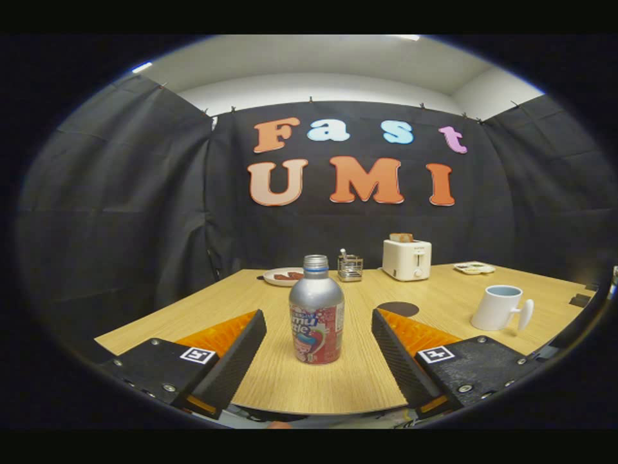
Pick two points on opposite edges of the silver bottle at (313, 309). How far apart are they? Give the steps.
True size ≈ 6.3 cm
Edge pixels: (290, 309), (344, 309)
Size in the image = 344 − 290 = 54 px
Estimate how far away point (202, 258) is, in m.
0.922
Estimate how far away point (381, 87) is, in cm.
94.9
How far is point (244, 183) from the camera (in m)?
0.966
